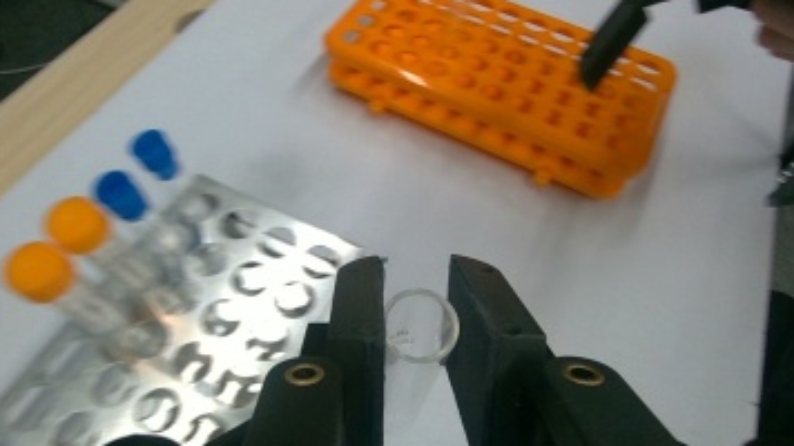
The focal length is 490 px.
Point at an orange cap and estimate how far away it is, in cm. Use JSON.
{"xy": [41, 270], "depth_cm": 17.1}
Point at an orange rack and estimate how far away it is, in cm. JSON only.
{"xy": [460, 63], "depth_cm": 34.7}
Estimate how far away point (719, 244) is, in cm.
34.0
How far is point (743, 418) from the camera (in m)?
0.28
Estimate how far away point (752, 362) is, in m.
0.30
